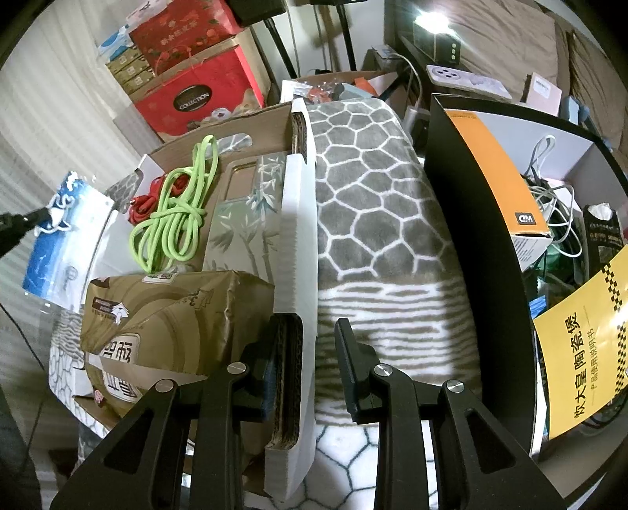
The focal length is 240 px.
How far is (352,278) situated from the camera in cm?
15.7

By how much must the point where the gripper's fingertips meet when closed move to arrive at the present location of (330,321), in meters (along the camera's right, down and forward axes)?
(0.013, 0.001, 0.019)

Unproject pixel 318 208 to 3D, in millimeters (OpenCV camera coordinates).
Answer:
(8, -41, 189)

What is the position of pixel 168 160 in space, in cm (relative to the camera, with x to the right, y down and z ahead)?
(-14.8, -10.6, 20.9)

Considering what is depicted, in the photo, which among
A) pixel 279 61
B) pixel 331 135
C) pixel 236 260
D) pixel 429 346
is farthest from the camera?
pixel 279 61

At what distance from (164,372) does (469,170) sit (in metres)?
0.202

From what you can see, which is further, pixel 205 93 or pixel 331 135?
pixel 205 93

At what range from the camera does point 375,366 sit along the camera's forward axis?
0.263 feet

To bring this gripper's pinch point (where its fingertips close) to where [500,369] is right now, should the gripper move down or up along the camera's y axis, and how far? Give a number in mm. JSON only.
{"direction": "down", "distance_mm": 22}

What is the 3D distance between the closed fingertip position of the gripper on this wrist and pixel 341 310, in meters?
0.029

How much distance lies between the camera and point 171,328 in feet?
0.315

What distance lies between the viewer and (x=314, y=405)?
118mm

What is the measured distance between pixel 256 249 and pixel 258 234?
0.012 metres

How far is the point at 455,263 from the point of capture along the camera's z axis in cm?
14.3

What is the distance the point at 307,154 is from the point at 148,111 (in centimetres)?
65.6

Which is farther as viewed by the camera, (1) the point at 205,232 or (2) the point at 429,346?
(1) the point at 205,232

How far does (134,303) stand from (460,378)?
0.195 m

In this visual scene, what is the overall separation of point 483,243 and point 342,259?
0.311ft

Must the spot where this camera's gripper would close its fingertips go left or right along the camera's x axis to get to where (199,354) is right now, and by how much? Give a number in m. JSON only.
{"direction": "left", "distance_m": 0.046}

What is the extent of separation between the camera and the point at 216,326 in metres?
0.093

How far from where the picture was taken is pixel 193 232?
0.188 metres

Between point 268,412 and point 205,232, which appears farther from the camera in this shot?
point 205,232

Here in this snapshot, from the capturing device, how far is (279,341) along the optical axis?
8.9 cm

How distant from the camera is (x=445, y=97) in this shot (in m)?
0.148

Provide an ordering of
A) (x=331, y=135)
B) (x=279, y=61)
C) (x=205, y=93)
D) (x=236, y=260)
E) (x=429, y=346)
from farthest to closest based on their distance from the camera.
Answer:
(x=279, y=61) → (x=205, y=93) → (x=331, y=135) → (x=236, y=260) → (x=429, y=346)

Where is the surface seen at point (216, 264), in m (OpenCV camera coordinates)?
(-0.067, 0.002, 0.169)

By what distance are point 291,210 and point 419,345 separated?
4.19 inches
